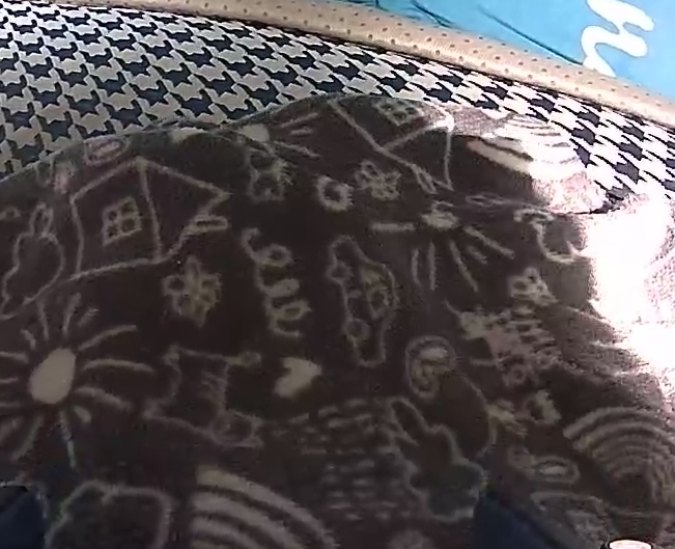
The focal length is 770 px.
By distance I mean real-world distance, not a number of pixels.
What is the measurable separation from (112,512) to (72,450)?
0.02m

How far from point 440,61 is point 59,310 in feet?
0.93

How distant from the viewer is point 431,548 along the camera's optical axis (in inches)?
6.13

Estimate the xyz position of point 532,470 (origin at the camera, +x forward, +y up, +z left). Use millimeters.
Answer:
(184, -48, -49)

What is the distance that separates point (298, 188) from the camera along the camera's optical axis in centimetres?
22.6

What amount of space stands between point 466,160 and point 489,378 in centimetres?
9.3

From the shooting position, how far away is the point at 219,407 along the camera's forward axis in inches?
7.11

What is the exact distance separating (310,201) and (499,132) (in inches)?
3.70

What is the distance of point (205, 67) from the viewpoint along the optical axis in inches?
15.29

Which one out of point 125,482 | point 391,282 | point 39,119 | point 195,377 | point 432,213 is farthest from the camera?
point 39,119

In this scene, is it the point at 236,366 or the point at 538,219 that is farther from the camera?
the point at 538,219

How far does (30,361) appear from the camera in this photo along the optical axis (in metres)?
0.19

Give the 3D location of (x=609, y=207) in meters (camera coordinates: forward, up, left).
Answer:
(0.260, 0.024, -0.096)

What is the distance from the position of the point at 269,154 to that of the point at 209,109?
13.6 centimetres

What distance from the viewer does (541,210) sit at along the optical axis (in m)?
0.26

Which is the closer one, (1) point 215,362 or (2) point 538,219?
(1) point 215,362

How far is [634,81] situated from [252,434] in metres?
0.34

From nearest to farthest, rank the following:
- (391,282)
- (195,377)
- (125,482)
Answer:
1. (125,482)
2. (195,377)
3. (391,282)

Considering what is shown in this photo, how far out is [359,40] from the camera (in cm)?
42.6

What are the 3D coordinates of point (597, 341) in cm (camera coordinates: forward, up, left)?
(21.6, -1.9, -7.6)

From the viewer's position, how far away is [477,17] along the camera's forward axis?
42.7cm

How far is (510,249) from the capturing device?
9.28 inches

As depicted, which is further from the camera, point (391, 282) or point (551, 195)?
point (551, 195)
